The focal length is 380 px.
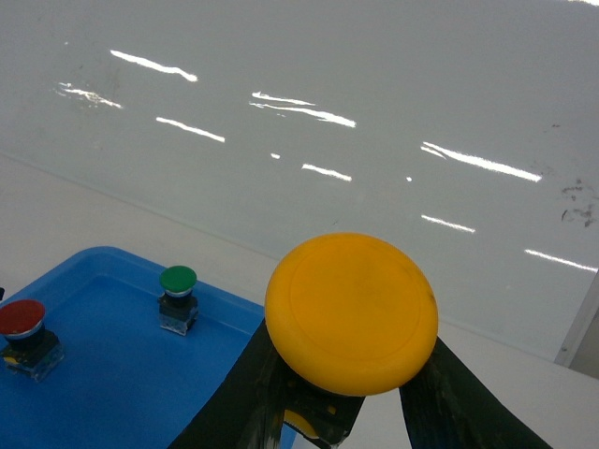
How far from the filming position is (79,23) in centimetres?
61.2

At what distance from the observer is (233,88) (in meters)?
0.57

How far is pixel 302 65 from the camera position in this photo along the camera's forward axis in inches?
21.14

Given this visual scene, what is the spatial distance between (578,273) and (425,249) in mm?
207

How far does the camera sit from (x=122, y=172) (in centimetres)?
63.6

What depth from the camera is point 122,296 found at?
0.45 meters

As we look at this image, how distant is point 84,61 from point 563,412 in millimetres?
864

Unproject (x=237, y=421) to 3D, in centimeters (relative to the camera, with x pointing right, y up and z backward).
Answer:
(-1.1, -3.1, -6.1)

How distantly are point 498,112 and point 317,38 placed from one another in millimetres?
267

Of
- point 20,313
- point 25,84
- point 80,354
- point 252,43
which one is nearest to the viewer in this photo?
point 20,313

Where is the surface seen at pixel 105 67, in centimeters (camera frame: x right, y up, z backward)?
(-32.7, 27.4, -61.4)

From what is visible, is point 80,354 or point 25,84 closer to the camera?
point 80,354

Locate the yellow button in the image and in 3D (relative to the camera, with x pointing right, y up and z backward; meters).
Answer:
(350, 311), at (0.009, -0.015, -0.072)

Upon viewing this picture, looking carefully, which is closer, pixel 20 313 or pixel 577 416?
pixel 20 313

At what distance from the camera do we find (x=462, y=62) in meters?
0.49

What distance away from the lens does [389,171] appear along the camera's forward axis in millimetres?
538

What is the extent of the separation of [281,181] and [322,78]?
160 millimetres

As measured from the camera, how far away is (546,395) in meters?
0.47
